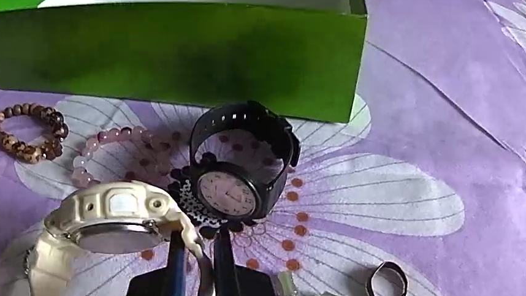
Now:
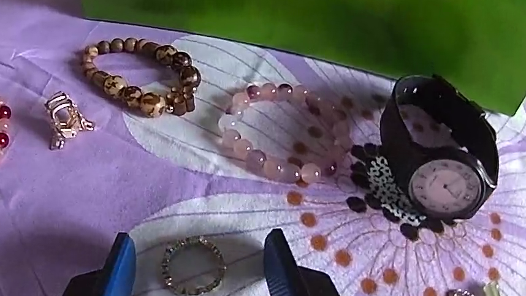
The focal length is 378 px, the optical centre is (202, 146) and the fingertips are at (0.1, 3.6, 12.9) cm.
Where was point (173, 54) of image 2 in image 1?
[50, 114]
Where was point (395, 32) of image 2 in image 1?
[234, 70]
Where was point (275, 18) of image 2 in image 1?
[135, 74]
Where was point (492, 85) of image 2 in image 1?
[320, 100]
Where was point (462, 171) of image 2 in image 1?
[232, 179]
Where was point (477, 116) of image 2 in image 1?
[283, 130]
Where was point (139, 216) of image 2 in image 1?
[15, 232]
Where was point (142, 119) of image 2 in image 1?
[26, 165]
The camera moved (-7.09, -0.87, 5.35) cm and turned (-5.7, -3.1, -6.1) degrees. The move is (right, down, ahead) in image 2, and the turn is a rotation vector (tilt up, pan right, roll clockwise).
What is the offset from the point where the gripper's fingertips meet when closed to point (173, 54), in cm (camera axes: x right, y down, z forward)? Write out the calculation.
Same point in image 1: (50, 114)
Lens distortion: too large to triangulate
Depth by eye ≈ 18.8 cm
Right of the camera = (x − centre x) × depth / focal length = (173 − 202) × 18.8 / 378 = -1.4 cm
Down from the camera = (y − centre y) × depth / focal length = (54 − 146) × 18.8 / 378 = -4.6 cm
Offset = (right, down, depth) − fingertips = (-1.4, -4.6, 18.8) − (0.1, 3.6, 12.9) = (-1.5, -8.2, 5.9) cm
Between the fingers? no
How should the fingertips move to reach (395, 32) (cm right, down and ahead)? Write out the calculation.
Same point in image 1: (234, 70)
Lens distortion: too large to triangulate
Depth by eye ≈ 16.0 cm
Right of the camera ≈ 9.4 cm
Down from the camera ≈ -5.5 cm
Offset = (right, down, depth) − fingertips = (9.4, -5.5, 16.0) − (0.1, 3.6, 12.9) = (9.3, -9.1, 3.1) cm
Between the fingers? no
